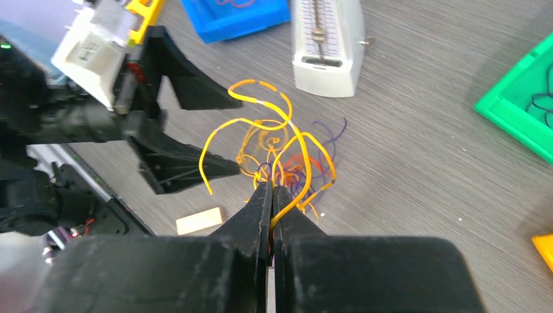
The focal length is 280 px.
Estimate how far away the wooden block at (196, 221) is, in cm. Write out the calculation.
True span ≈ 7.5 cm
Edge pixels: (176, 228), (221, 214)
Span in pixels = sqrt((221 - 176)^2 + (228 - 214)^2) = 47 px
Depth = focal length * true span / span in pixels = 280 * 7.5 / 47 = 44.7 cm
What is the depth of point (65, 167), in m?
0.523
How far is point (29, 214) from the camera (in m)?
0.375
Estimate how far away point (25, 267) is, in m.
0.509
